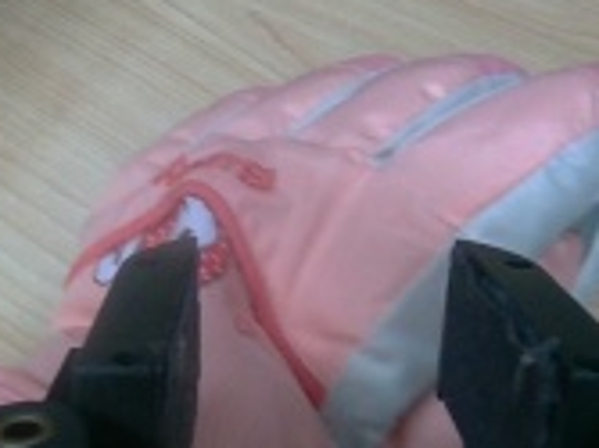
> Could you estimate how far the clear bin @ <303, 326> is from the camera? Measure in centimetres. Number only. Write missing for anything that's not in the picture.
missing
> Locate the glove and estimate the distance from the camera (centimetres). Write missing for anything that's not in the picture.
<385, 184>, 14.3 centimeters
